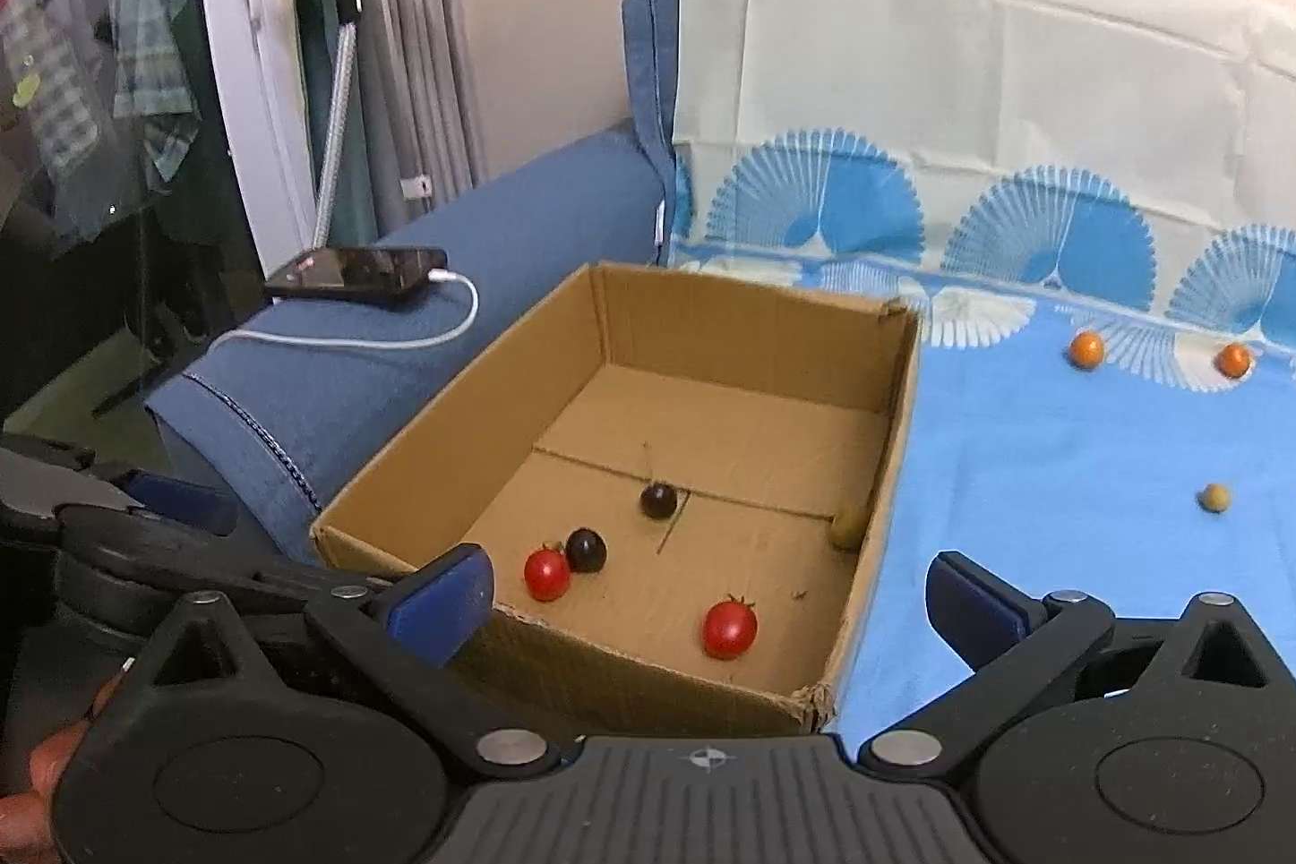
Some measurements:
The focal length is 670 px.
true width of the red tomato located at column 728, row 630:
0.030 m.
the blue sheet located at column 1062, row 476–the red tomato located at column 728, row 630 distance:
0.328 m.
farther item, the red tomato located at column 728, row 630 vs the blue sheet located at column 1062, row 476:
The blue sheet.
